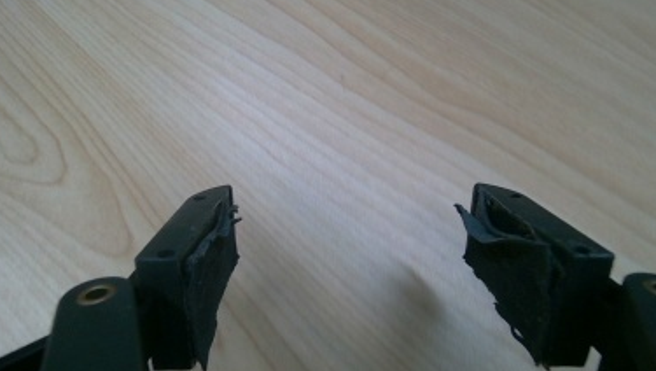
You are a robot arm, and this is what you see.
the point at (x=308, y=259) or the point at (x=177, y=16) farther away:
the point at (x=177, y=16)
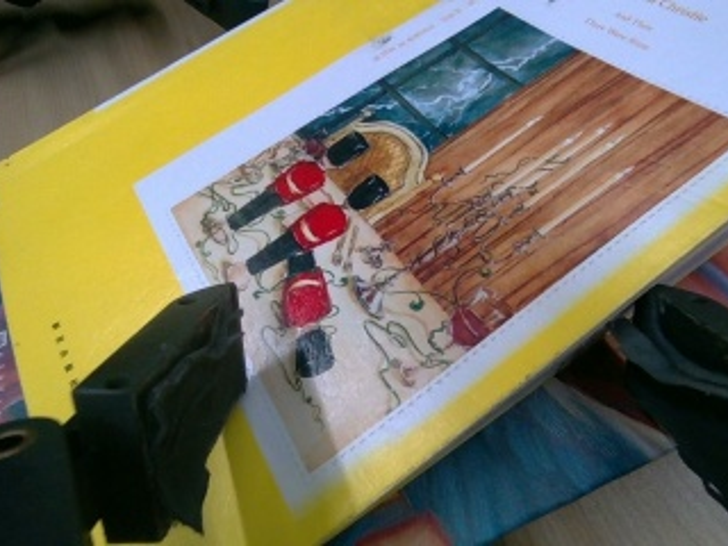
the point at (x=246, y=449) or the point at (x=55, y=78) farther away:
the point at (x=55, y=78)
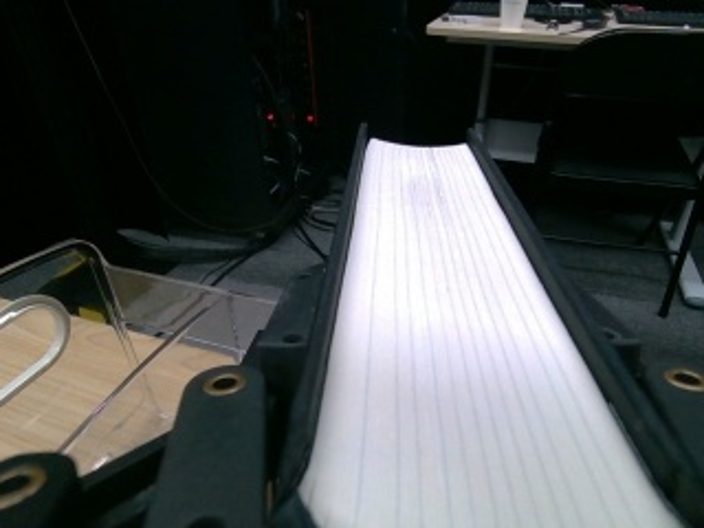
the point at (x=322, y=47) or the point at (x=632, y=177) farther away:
the point at (x=322, y=47)
